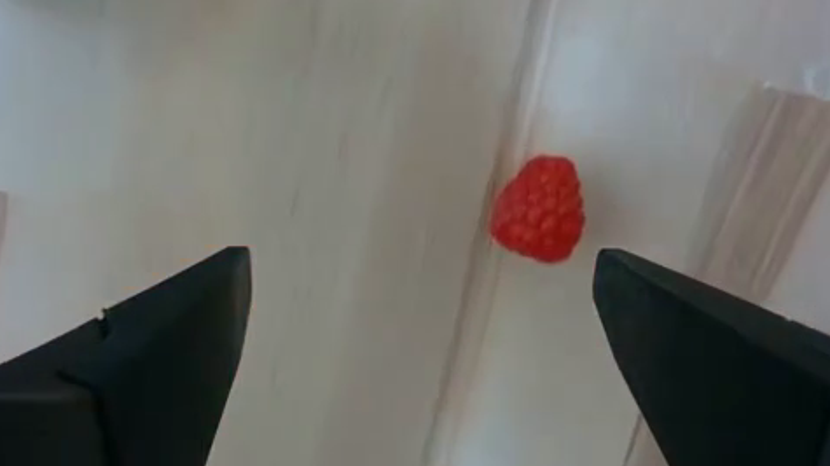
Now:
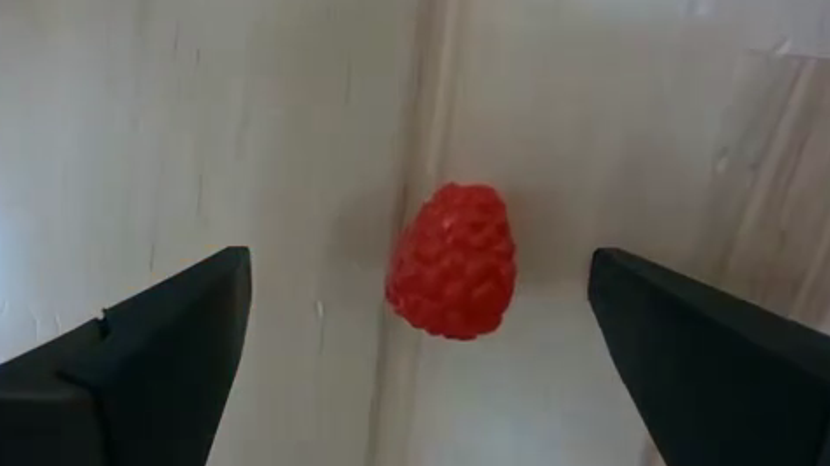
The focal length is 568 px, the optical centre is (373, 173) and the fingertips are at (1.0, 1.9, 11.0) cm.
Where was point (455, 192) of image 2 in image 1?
[546, 159]
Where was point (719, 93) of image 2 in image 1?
[722, 111]
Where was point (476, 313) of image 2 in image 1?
[562, 239]
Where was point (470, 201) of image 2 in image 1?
[559, 166]
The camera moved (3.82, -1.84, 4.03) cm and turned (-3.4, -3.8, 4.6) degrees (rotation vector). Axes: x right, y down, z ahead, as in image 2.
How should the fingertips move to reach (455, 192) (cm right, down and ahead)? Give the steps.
Same point in image 1: (546, 159)
Lens distortion: small
Corrected for the turn = (546, 159) rotated by (3.4, 3.8, -4.6) degrees = (586, 109)
Parallax in x = 586 - 455 = 131 px
Pixels from centre = 586 - 373 = 213 px
Depth = (focal length × move right - pixels from centre × move ahead) / parallax = (568 × 3.82 - 213 × 4.03) / 131 = (2169.76 - 858.39) / 131 = 1311.37 / 131 = 10.0 cm
Right of the camera = (x - centre x) × depth / focal length = (455 - 373) × 10.0 / 568 = 1.4 cm
Down from the camera = (y - centre y) × depth / focal length = (192 - 173) × 10.0 / 568 = 0.3 cm
From the fingertips = (right, down, depth) - fingertips = (1.4, 0.3, 10.0) - (1.0, 1.9, 11.0) = (0.4, -1.6, -1.0) cm
If I closed now, would that point be between the fingertips? maybe
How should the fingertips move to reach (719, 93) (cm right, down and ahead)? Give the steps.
Same point in image 1: (722, 111)
Lens distortion: small
Corrected for the turn = (722, 111) rotated by (3.4, 3.8, -4.6) degrees = (772, 42)
Parallax in x = 772 - 719 = 53 px
Pixels from centre = 772 - 373 = 399 px
Depth = (focal length × move right - pixels from centre × move ahead) / parallax = (568 × 3.82 - 399 × 4.03) / 53 = (2169.76 - 1607.97) / 53 = 561.79 / 53 = 10.6 cm
Right of the camera = (x - centre x) × depth / focal length = (719 - 373) × 10.6 / 568 = 6.5 cm
Down from the camera = (y - centre y) × depth / focal length = (93 - 173) × 10.6 / 568 = -1.5 cm
From the fingertips = (right, down, depth) - fingertips = (6.5, -1.5, 10.6) - (1.0, 1.9, 11.0) = (5.5, -3.4, -0.4) cm
If I closed now, would that point be between the fingertips? no
